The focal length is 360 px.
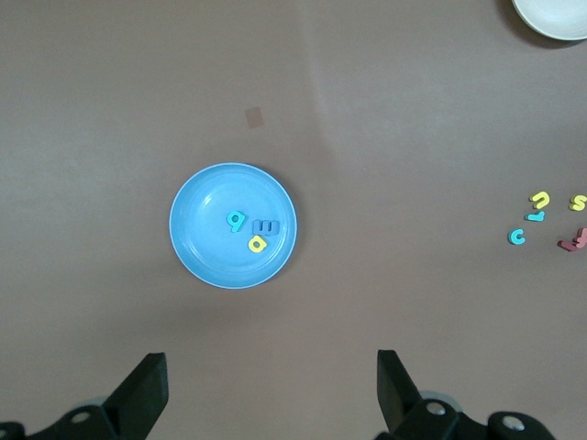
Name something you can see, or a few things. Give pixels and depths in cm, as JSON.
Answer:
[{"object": "blue plate", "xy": [206, 242], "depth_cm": 57.4}]

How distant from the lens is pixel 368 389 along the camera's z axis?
24.15 inches

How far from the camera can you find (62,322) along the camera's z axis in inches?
23.51

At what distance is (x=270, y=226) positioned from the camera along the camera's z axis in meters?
0.568

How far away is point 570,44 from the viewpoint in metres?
0.538

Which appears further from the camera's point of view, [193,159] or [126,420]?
[193,159]

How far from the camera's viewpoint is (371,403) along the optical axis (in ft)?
2.025

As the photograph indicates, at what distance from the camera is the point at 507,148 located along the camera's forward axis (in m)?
0.559

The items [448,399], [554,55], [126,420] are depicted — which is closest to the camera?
[126,420]

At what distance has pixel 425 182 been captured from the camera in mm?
566

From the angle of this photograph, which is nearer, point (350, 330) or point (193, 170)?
point (193, 170)

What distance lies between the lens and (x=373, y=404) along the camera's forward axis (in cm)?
61.8

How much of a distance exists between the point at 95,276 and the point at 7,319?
0.564 feet

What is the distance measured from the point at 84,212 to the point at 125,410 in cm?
54.5

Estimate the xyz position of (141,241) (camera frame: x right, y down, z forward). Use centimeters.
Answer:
(-25.3, 2.9, 57.8)

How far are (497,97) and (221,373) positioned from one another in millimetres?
637

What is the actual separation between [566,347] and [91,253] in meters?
0.817

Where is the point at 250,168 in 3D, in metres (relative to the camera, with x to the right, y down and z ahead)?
(-0.069, -0.085, 0.540)
